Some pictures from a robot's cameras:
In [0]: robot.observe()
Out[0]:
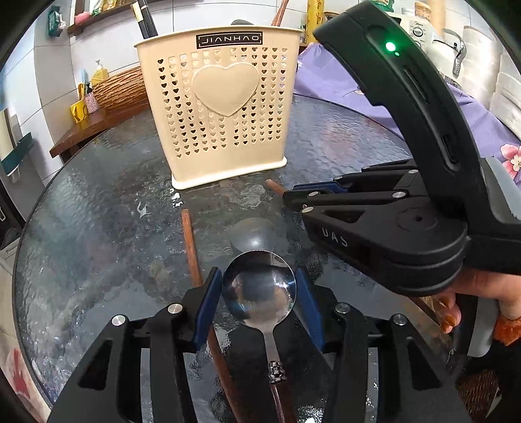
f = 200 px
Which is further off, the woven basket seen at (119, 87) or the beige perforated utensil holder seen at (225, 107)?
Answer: The woven basket
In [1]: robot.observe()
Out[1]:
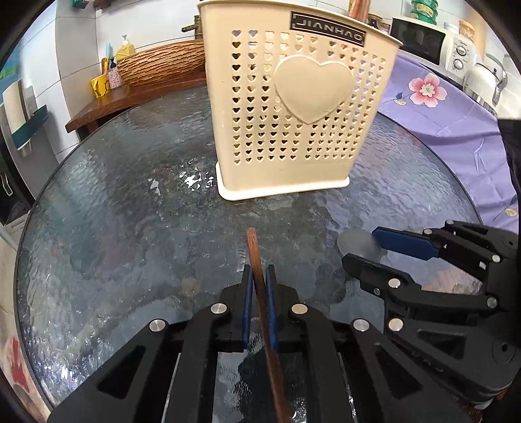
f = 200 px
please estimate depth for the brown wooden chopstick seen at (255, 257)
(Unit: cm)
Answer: 13.0 cm
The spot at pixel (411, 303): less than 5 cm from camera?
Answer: Nope
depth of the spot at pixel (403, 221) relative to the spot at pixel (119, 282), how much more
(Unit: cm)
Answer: 5.1 cm
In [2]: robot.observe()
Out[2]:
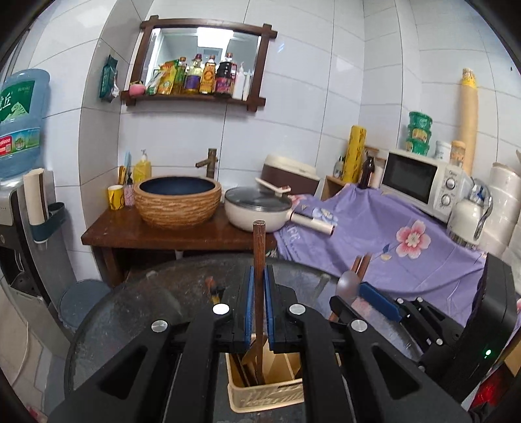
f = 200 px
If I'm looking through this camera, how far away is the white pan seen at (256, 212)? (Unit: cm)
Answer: 72.8 cm
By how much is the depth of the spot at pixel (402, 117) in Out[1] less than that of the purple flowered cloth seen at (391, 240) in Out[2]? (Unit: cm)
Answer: 25.5 cm
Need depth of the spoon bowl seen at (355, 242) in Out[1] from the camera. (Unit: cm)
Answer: 15.0 cm
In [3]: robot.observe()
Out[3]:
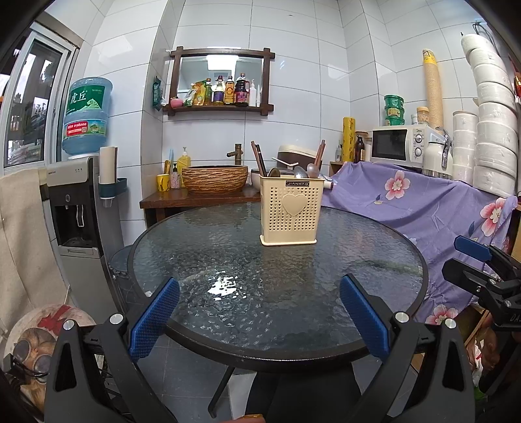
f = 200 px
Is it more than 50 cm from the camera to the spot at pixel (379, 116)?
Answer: Yep
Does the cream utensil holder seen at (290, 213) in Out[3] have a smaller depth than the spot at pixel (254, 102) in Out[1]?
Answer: Nope
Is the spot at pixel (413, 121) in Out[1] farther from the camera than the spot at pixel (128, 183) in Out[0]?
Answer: Yep
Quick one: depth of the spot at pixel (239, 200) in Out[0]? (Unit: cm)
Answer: 19.2 cm
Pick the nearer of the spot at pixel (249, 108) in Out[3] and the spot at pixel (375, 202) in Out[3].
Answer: The spot at pixel (375, 202) in Out[3]
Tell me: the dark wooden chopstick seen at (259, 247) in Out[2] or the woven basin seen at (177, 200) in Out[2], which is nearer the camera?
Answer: The dark wooden chopstick
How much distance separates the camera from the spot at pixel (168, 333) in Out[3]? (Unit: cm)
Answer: 20.9 cm
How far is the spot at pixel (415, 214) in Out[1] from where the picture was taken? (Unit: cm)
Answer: 18.0 cm
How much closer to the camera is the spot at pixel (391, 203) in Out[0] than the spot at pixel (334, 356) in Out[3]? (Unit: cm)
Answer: 10.3 cm
